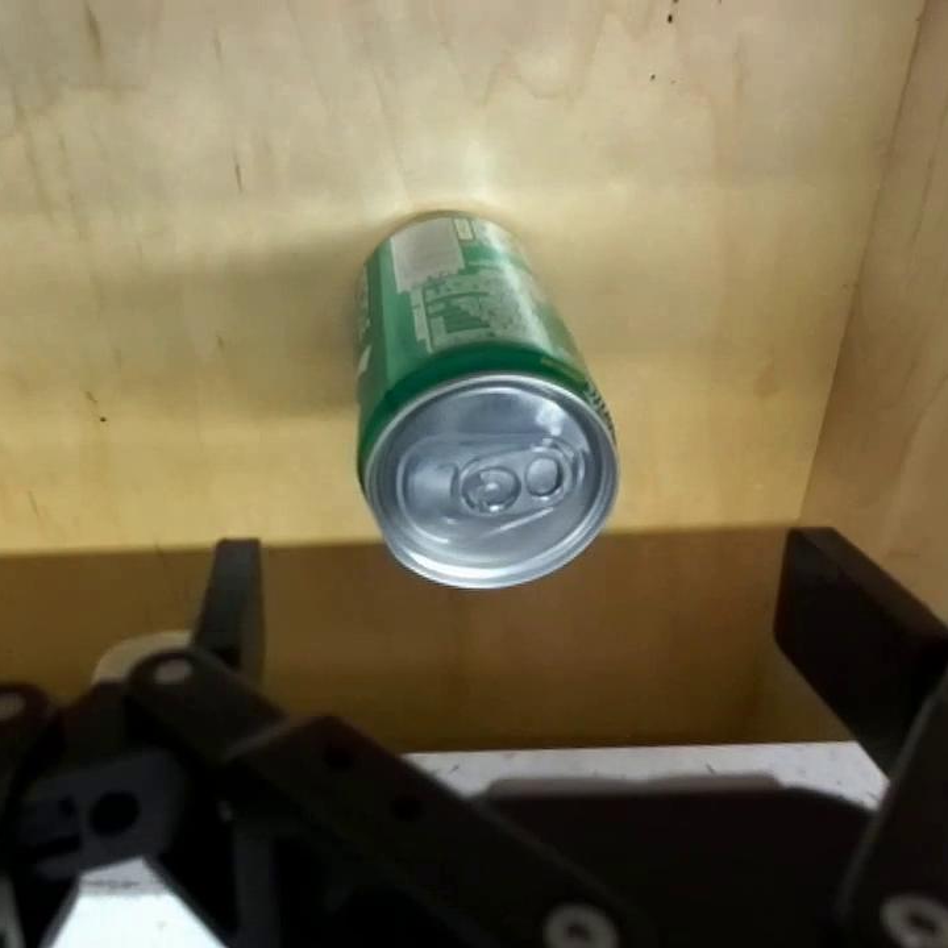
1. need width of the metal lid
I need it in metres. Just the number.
0.052
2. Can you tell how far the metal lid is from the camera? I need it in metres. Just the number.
0.202
